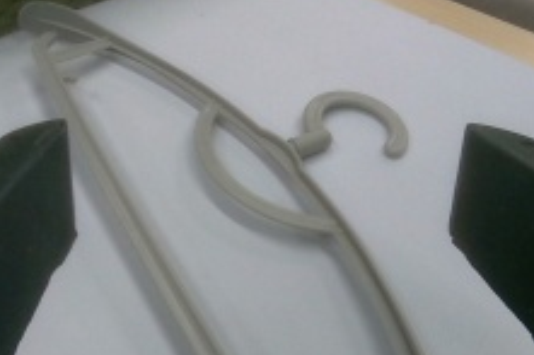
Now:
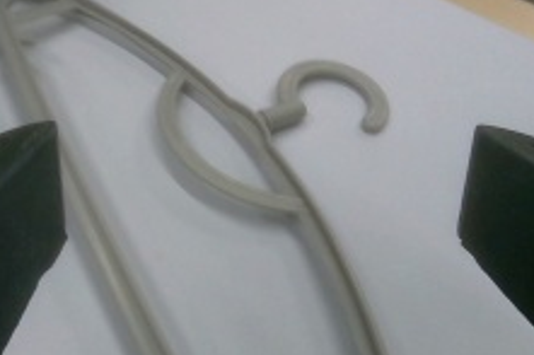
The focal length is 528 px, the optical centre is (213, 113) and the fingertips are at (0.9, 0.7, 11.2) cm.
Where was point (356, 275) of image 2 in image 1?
[390, 289]
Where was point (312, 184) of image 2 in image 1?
[344, 207]
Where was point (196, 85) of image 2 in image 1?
[229, 117]
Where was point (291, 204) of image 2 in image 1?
[325, 224]
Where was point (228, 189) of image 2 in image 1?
[265, 212]
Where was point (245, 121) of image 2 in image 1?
[276, 149]
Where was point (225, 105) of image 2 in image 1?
[257, 134]
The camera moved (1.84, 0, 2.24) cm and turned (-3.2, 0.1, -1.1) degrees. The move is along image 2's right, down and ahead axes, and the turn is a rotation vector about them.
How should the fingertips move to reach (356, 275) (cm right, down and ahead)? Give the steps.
Same point in image 1: (390, 289)
Lens distortion: small
Corrected for the turn = (390, 289) rotated by (3.2, -0.1, 1.1) degrees = (383, 260)
Disparity in x = 383 - 356 = 27 px
Pixels from centre = 383 - 213 = 170 px
Depth = (focal length * move right - pixels from centre * move ahead) / disparity = (528 * 1.84 - 170 * 2.24) / 27 = (971.52 - 380.8) / 27 = 590.72 / 27 = 21.9 cm
Right of the camera = (x - centre x) * depth / focal length = (356 - 213) * 21.9 / 528 = 5.9 cm
Down from the camera = (y - centre y) * depth / focal length = (275 - 113) * 21.9 / 528 = 6.7 cm
Offset = (right, down, depth) - fingertips = (5.9, 6.7, 21.9) - (0.9, 0.7, 11.2) = (5.0, 6.0, 10.7) cm
Between the fingers? no
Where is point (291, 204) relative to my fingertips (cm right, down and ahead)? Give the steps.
Same point in image 1: (325, 224)
Lens distortion: small
Corrected for the turn = (325, 224) rotated by (3.2, -0.1, 1.1) degrees = (321, 196)
Disparity in x = 321 - 291 = 30 px
Pixels from centre = 321 - 213 = 108 px
Depth = (focal length * move right - pixels from centre * move ahead) / disparity = (528 * 1.84 - 108 * 2.24) / 30 = (971.52 - 241.92) / 30 = 729.6 / 30 = 24.3 cm
Right of the camera = (x - centre x) * depth / focal length = (291 - 213) * 24.3 / 528 = 3.6 cm
Down from the camera = (y - centre y) * depth / focal length = (204 - 113) * 24.3 / 528 = 4.2 cm
Offset = (right, down, depth) - fingertips = (3.6, 4.2, 24.3) - (0.9, 0.7, 11.2) = (2.7, 3.5, 13.1) cm
Between the fingers? no
